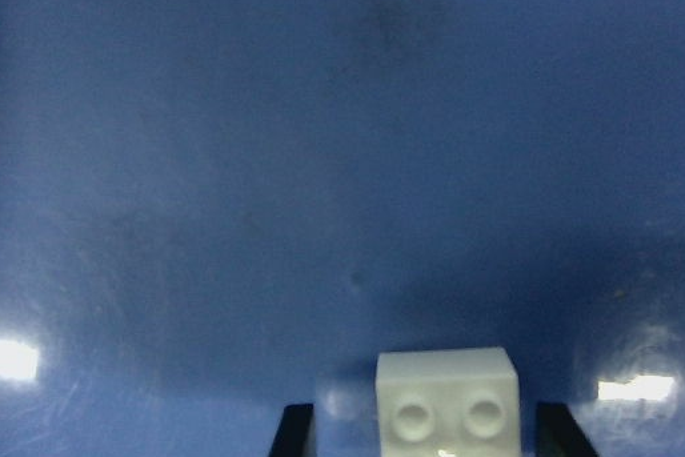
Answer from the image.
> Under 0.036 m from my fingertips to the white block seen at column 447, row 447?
yes
